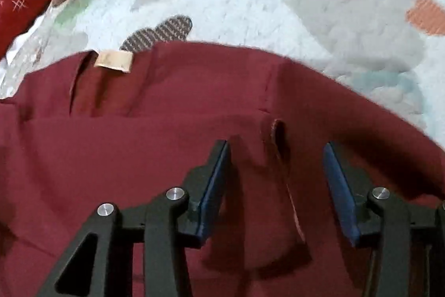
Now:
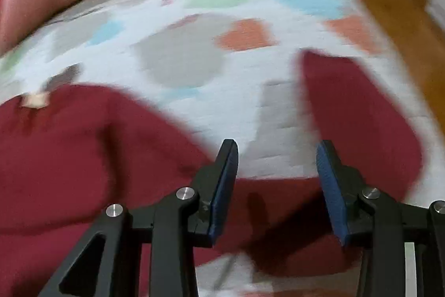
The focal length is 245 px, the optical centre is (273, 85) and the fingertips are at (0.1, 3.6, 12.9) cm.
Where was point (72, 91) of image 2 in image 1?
[193, 51]
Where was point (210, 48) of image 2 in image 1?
[399, 24]
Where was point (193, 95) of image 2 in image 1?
[401, 83]
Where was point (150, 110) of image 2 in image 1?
[360, 95]
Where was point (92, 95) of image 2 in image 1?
[238, 61]
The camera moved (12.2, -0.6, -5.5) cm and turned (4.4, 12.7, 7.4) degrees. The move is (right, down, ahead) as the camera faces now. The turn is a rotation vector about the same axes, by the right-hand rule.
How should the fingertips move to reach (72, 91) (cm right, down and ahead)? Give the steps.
In image 1: (193, 51)
Lens distortion: too large to triangulate
Depth ≈ 20.6 cm
Right of the camera ≈ -22.5 cm
Down from the camera ≈ 0.7 cm
Offset = (right, down, depth) - fingertips = (-22.5, 0.7, 20.6) - (0.1, 3.6, 12.9) = (-22.6, -2.9, 7.7) cm
Between the fingers? no
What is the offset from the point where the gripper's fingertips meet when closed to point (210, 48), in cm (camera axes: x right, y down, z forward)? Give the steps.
In image 1: (399, 24)
Lens distortion: too large to triangulate
Depth ≈ 25.3 cm
Right of the camera = (x - centre x) · depth / focal length = (210 - 273) · 25.3 / 245 = -6.5 cm
Down from the camera = (y - centre y) · depth / focal length = (48 - 85) · 25.3 / 245 = -3.8 cm
Offset = (right, down, depth) - fingertips = (-6.5, -3.8, 25.3) - (0.1, 3.6, 12.9) = (-6.6, -7.4, 12.4) cm
Between the fingers? no
